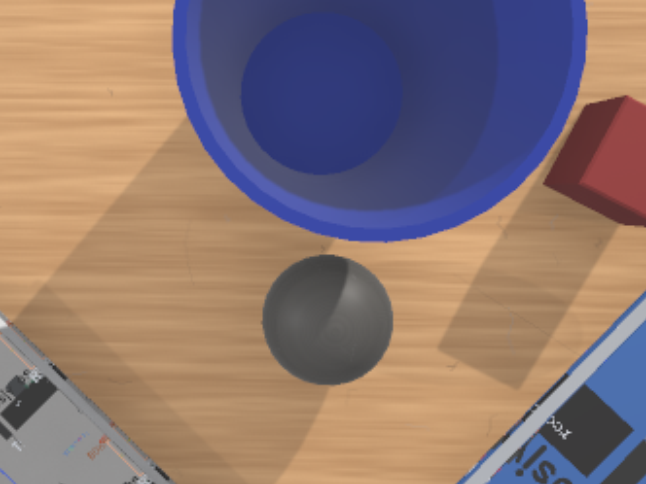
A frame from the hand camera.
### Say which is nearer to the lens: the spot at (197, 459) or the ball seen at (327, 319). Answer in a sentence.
In the depth comparison of the spot at (197, 459) and the ball seen at (327, 319), the closer one is the ball seen at (327, 319).

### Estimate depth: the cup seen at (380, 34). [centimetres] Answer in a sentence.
The cup seen at (380, 34) appears at a camera distance of 28.0 centimetres.

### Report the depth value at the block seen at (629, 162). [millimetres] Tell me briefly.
The block seen at (629, 162) sits 267 millimetres from the camera.

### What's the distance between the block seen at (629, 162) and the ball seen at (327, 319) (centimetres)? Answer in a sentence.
distance from the block seen at (629, 162) to the ball seen at (327, 319) is roughly 10.7 centimetres

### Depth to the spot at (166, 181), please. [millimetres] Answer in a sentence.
From where the picture was taken, the spot at (166, 181) is about 281 millimetres away.

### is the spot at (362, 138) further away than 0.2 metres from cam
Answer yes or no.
yes

